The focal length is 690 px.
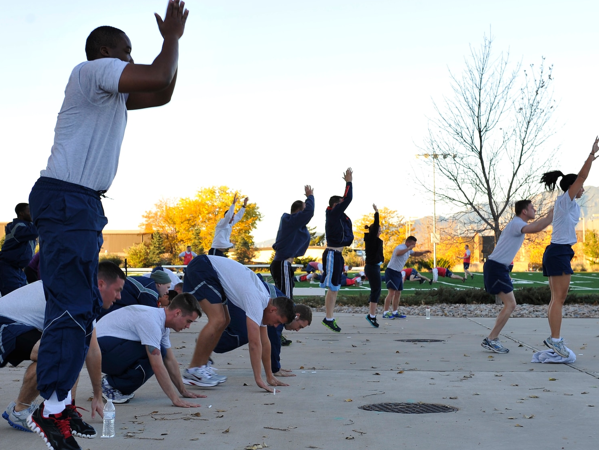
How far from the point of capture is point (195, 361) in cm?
576

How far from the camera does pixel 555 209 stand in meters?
7.18

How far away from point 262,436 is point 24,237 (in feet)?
14.6

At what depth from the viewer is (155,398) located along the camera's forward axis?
16.6 ft

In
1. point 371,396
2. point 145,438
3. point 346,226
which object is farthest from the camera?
point 346,226

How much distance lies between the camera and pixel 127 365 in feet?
15.8

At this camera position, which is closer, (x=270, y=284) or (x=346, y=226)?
(x=270, y=284)

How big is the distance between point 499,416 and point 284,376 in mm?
2208

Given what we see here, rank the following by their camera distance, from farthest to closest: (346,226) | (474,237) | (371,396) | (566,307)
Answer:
(474,237)
(566,307)
(346,226)
(371,396)

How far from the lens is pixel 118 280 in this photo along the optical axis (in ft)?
13.7

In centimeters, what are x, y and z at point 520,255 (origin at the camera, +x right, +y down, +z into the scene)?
(1658, 229, 5261)

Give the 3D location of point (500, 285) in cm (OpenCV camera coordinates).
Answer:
(229, 69, 798)

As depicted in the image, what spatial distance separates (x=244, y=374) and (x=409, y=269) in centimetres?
2186

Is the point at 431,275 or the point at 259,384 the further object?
the point at 431,275

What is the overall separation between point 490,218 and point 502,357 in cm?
1020

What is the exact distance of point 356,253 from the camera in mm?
51751

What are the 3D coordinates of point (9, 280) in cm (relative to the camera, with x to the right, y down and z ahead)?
(-313, 60, 740)

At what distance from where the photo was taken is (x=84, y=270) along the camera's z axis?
114 inches

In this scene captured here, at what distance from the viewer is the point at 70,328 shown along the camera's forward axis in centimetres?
288

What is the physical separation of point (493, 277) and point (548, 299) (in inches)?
350

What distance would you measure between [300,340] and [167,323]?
4732mm

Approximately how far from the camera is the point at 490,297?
1637 centimetres

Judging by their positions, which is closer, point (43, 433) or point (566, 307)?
point (43, 433)
